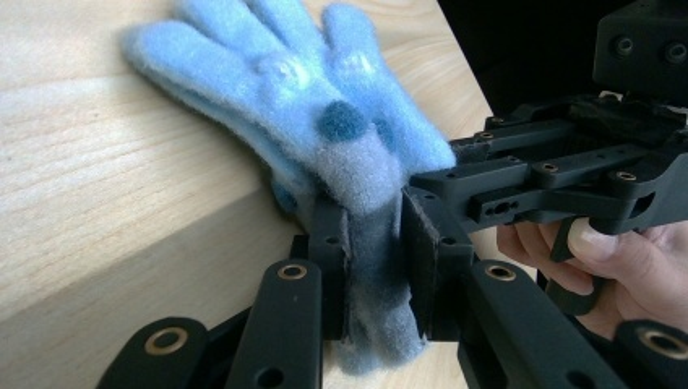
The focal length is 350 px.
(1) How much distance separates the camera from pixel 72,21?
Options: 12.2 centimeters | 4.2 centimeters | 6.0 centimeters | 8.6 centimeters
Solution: 8.6 centimeters
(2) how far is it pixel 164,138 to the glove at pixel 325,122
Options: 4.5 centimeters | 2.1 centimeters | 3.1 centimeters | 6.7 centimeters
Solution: 4.5 centimeters
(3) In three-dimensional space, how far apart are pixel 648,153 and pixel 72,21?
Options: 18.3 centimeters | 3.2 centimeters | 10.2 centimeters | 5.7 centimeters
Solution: 18.3 centimeters
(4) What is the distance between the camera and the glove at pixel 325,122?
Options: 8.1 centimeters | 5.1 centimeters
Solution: 8.1 centimeters
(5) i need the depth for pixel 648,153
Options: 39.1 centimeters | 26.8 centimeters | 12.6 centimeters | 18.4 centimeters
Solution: 12.6 centimeters
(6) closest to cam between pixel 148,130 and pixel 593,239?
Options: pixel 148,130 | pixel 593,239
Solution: pixel 148,130
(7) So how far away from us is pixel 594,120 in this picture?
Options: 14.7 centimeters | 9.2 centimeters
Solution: 14.7 centimeters
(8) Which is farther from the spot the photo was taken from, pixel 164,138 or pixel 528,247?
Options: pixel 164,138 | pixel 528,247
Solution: pixel 528,247
